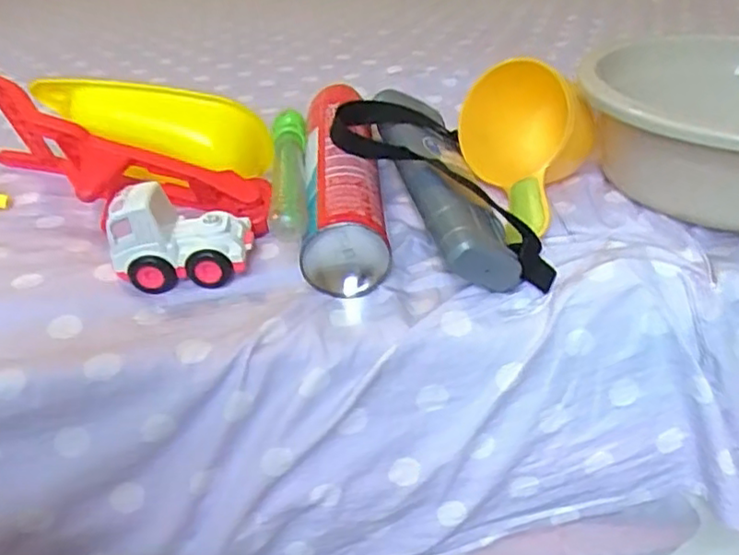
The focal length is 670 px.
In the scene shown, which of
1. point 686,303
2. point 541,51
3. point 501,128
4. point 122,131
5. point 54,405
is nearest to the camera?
point 54,405

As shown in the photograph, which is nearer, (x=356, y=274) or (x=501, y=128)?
(x=356, y=274)

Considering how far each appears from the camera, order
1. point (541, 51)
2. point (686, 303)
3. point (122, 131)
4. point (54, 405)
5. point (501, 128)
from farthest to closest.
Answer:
point (541, 51)
point (501, 128)
point (122, 131)
point (686, 303)
point (54, 405)

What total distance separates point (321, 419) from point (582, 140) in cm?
35.6

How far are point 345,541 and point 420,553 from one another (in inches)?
2.37

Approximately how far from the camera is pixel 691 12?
110.2 cm

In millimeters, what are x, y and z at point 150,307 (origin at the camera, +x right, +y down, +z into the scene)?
(-158, 22, 479)

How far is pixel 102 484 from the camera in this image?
436mm

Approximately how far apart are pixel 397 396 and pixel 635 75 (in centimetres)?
37.9

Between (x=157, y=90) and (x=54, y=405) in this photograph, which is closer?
(x=54, y=405)

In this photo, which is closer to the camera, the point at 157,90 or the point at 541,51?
the point at 157,90

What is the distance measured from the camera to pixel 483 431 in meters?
0.470

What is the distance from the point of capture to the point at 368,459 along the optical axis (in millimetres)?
467

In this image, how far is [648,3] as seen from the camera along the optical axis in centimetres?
113.3

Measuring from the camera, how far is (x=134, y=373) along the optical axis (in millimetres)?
421

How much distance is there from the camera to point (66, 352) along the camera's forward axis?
0.433m

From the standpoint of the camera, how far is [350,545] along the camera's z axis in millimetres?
493

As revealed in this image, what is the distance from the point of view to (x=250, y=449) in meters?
0.437

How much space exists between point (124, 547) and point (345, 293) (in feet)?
0.751

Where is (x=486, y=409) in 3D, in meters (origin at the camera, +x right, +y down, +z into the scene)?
(0.081, 0.092, 0.465)

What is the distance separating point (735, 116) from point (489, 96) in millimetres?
230

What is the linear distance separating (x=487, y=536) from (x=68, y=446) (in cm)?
31.0

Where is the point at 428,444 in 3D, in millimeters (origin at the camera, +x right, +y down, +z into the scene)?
(42, 118, 470)
